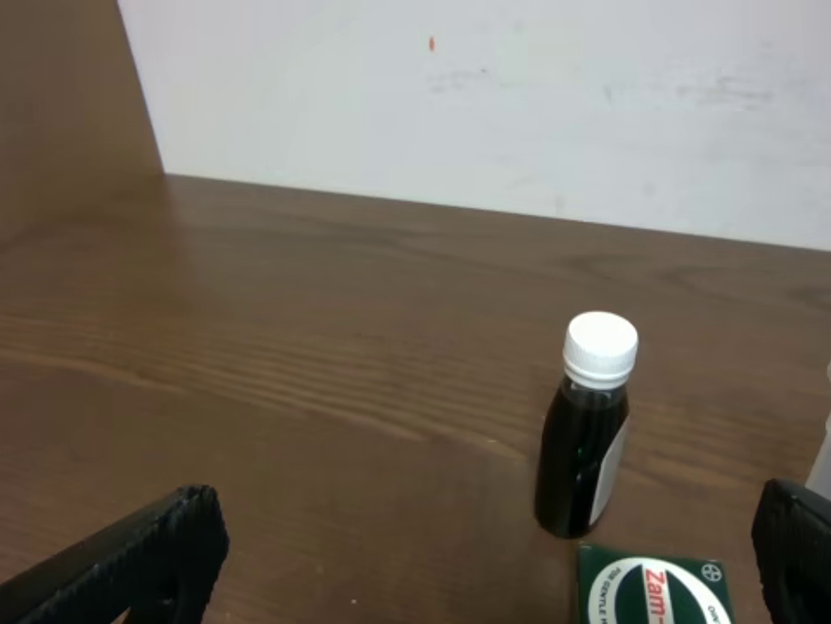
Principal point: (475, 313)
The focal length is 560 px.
Vector, fingertips to the dark bottle, camera axes x right, y down, z forward, meters.
(0.048, 0.006, 0.143)

